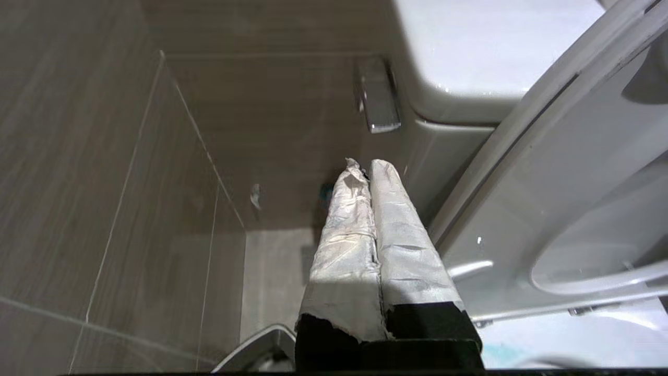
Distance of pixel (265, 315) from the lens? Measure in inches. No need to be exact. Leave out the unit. 35
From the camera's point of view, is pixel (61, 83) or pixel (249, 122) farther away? pixel (249, 122)
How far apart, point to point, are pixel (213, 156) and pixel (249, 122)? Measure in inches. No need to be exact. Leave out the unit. 5
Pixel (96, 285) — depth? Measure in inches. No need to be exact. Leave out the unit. 12
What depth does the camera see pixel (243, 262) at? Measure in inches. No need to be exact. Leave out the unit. 37
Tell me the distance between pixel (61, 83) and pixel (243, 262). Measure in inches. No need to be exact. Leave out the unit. 29
